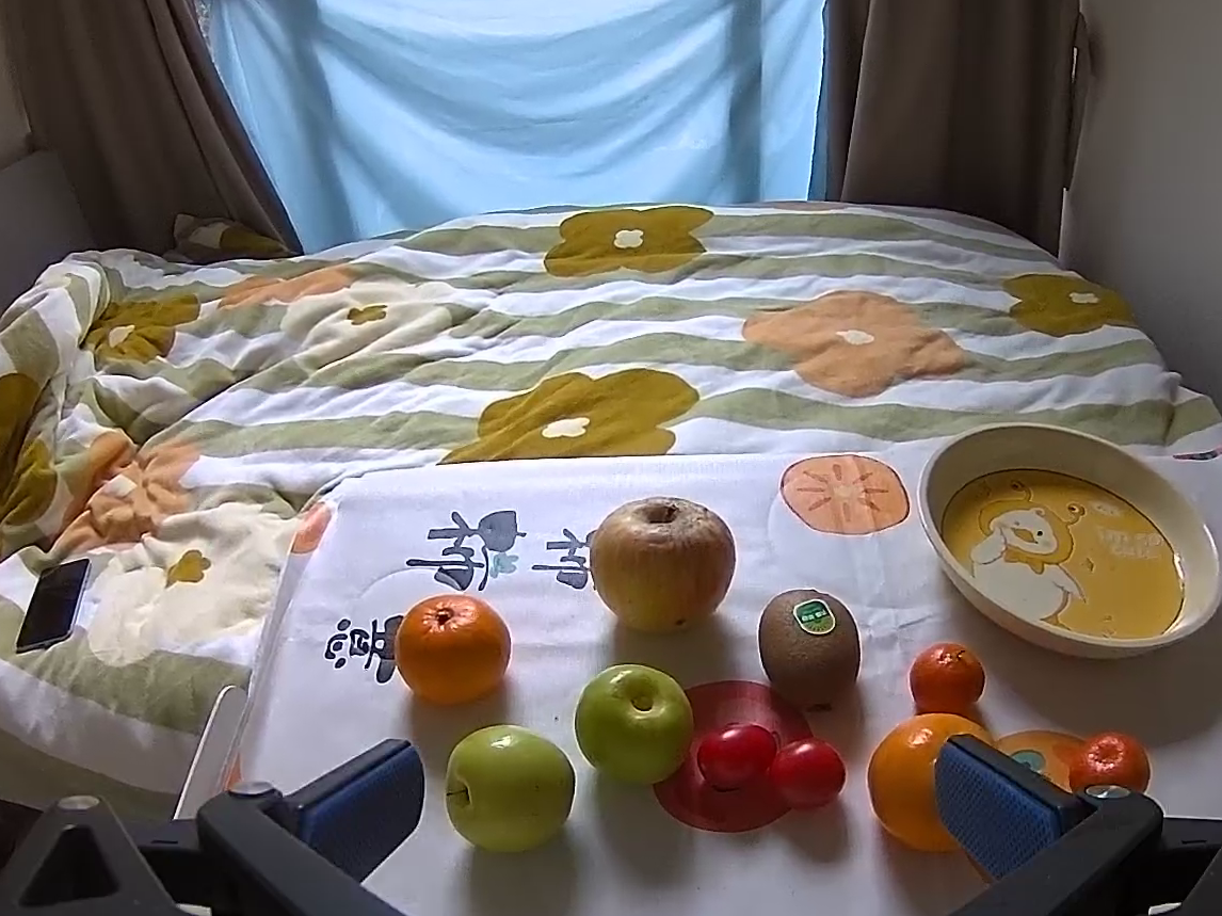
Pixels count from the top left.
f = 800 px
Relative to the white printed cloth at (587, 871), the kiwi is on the right in the image.
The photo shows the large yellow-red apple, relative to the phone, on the right.
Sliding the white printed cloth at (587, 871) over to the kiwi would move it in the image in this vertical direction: up.
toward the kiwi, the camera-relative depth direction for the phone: closer
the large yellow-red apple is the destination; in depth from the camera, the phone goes closer
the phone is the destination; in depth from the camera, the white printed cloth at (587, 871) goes farther
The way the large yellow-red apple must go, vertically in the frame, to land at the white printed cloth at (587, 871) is down.
